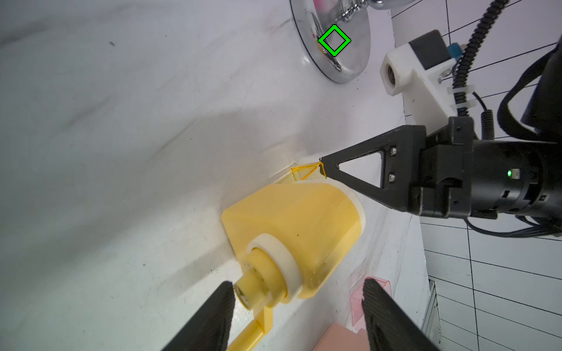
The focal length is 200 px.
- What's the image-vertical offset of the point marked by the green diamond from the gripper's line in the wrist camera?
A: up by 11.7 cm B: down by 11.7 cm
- A
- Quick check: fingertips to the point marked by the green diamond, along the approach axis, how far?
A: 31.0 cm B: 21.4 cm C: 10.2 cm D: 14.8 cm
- B
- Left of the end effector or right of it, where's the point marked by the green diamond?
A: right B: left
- A
